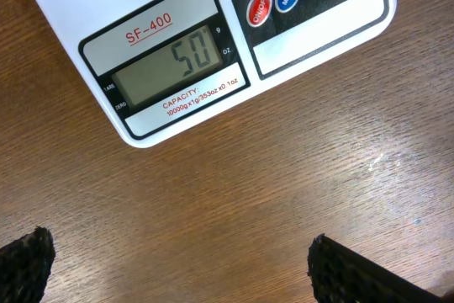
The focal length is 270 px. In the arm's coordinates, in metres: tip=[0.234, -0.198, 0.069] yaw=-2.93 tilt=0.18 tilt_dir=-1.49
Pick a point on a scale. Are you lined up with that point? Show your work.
Scale: pixel (175, 58)
Spot straight below the gripper: (183, 170)
Gap right in the picture ≈ -0.004 m
Gap up in the picture ≈ 0.065 m
Picture right, in the arm's axes = (cos(yaw), sin(yaw)) = (cos(-2.93), sin(-2.93)) = (-0.978, -0.210)
Picture up, in the arm's axes = (-sin(yaw), cos(yaw)) = (0.210, -0.978)
Move = gap right * picture right + gap up * picture up = -0.004 * (-0.978, -0.210) + 0.065 * (0.210, -0.978) = (0.018, -0.063) m
Target = tip + move = (0.234, -0.198) + (0.018, -0.063) = (0.252, -0.261) m
Distance to move = sqrt(0.018^2 + (-0.063)^2) = 0.066 m
Lined up (within 0.02 m)? 0.066 >= 0.02, so no
